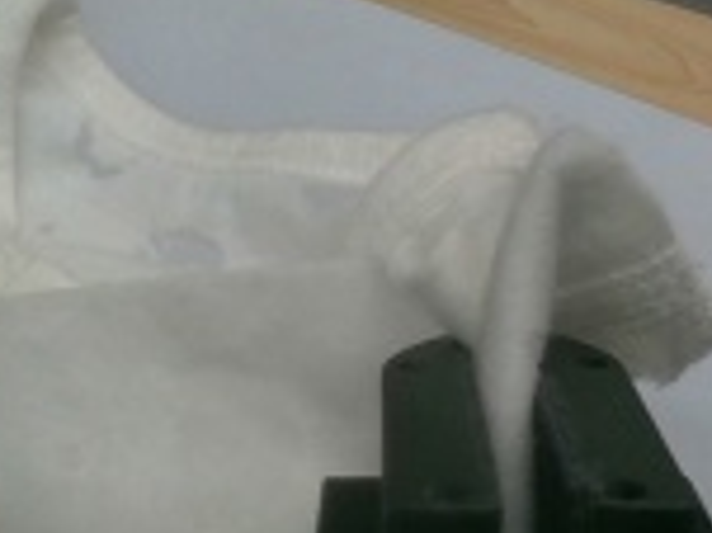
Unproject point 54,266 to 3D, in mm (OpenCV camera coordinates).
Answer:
(-52, 0, 179)

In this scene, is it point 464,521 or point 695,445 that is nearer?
point 464,521

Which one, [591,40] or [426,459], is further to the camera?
[591,40]

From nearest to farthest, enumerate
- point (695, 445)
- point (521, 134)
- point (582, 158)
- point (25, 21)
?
point (582, 158)
point (521, 134)
point (25, 21)
point (695, 445)

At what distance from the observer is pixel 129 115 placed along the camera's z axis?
0.190 metres

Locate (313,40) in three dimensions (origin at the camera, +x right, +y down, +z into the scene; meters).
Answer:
(-0.015, -0.080, 0.377)

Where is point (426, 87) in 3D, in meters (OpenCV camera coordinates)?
(0.024, -0.059, 0.348)

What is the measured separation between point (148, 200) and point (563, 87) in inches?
7.81

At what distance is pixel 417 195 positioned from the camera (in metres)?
0.134

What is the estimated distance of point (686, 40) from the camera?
1.315ft

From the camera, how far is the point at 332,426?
135mm

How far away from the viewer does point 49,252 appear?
0.592ft

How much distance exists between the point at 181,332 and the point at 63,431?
23 millimetres

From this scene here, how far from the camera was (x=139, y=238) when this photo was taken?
0.584ft

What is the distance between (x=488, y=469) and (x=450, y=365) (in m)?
0.022

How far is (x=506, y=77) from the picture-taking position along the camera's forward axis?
0.348 metres

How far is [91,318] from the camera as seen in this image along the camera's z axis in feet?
0.496

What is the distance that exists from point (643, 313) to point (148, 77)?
0.270 m

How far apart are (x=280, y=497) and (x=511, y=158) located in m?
0.054

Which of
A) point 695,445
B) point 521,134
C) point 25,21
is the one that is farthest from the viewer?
point 695,445

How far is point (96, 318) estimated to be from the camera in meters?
0.151

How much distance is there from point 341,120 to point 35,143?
157mm
